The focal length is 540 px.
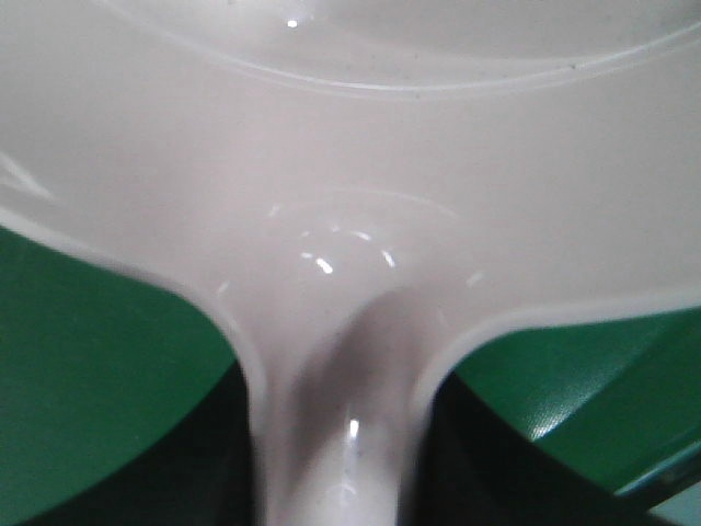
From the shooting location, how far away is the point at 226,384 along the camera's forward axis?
96 millimetres

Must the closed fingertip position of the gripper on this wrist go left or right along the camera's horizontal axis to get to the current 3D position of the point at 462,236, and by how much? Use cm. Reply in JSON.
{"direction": "right", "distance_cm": 2.7}

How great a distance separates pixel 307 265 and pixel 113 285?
9.0cm

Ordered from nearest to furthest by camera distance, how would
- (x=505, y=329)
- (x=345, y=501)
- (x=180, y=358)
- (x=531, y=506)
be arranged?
(x=531, y=506), (x=345, y=501), (x=505, y=329), (x=180, y=358)

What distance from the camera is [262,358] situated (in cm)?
11.3

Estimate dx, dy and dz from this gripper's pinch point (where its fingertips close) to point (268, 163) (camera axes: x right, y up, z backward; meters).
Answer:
(-0.015, 0.047, -0.004)

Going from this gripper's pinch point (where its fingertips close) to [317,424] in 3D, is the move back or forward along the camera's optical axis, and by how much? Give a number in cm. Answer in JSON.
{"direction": "back", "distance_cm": 3.9}

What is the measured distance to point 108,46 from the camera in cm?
11.7

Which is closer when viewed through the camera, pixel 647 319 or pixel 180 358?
pixel 647 319

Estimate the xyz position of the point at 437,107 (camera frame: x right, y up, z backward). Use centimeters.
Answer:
(2.4, 3.0, -12.5)

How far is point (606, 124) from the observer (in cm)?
11.4

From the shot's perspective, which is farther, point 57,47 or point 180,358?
point 180,358

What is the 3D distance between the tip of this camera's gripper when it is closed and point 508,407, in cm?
9.1

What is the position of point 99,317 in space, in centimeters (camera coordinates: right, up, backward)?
(-8.0, -2.7, -18.7)

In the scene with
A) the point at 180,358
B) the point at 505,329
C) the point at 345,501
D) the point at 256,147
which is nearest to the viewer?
the point at 345,501

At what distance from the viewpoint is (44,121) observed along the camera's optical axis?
11.3cm

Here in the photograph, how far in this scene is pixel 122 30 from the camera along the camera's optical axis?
117 millimetres

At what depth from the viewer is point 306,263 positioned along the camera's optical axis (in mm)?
117

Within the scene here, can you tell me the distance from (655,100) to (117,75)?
0.113m

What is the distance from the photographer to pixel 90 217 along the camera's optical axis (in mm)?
121

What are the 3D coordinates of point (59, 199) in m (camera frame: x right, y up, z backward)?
(-0.060, 0.008, -0.119)

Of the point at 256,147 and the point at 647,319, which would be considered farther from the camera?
the point at 647,319

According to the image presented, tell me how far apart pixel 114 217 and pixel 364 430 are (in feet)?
0.233

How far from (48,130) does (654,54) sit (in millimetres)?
127

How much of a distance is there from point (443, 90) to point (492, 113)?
0.042 feet

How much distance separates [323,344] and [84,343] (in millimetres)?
123

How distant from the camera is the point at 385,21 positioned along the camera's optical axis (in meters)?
0.113
